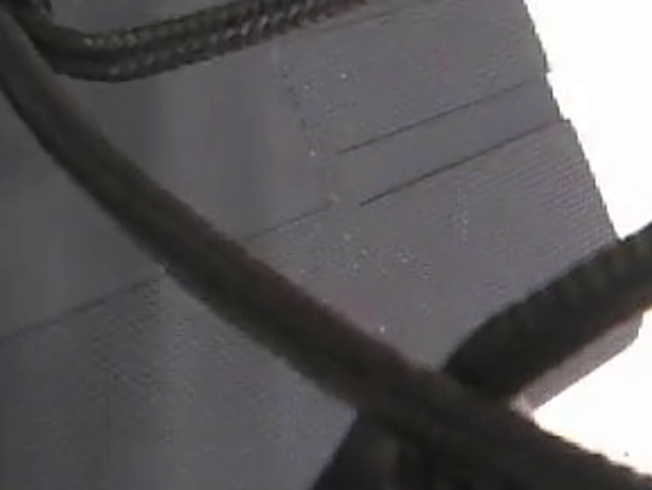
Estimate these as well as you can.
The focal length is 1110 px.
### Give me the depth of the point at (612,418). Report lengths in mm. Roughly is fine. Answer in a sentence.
The picture puts the point at (612,418) at a depth of 381 millimetres.

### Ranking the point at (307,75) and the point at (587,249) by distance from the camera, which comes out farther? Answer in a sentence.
For the point at (307,75) versus the point at (587,249), the deeper object is the point at (587,249).

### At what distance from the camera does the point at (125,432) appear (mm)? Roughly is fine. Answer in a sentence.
The point at (125,432) lies at roughly 207 millimetres from the camera.

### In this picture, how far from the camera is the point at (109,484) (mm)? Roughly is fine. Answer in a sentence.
Along the camera's viewing axis, the point at (109,484) is 204 millimetres out.

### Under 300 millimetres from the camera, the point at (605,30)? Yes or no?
No

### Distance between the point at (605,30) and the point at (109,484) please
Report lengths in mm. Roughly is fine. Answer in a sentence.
The 3D distance between the point at (605,30) and the point at (109,484) comes to 301 millimetres.

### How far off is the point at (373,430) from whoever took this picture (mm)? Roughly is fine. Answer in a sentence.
From the viewpoint of this photo, the point at (373,430) is 104 millimetres away.

